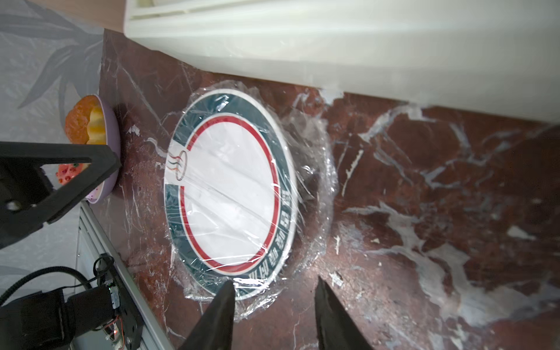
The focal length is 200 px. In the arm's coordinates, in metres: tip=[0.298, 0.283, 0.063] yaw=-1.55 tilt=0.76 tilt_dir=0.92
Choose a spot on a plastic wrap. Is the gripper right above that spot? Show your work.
Plastic wrap: pixel (251, 188)
Going straight down, the gripper lands at: (325, 248)
Error right in the image ≈ -0.067 m
Error up in the image ≈ 0.037 m
Image right, in the arm's axes = (cos(yaw), sin(yaw)) = (cos(-1.55), sin(-1.55)) = (0.021, -1.000)
Image up, in the arm's axes = (-sin(yaw), cos(yaw)) = (1.000, 0.021)
Move = error right * image right + error up * image up = -0.067 * (0.021, -1.000) + 0.037 * (1.000, 0.021) = (0.036, 0.068) m
New position = tip + move = (0.298, 0.283) + (0.036, 0.068) = (0.334, 0.351) m
Length of the move = sqrt(0.036^2 + 0.068^2) = 0.077 m
Lined up (within 0.02 m)? 0.077 >= 0.02, so no
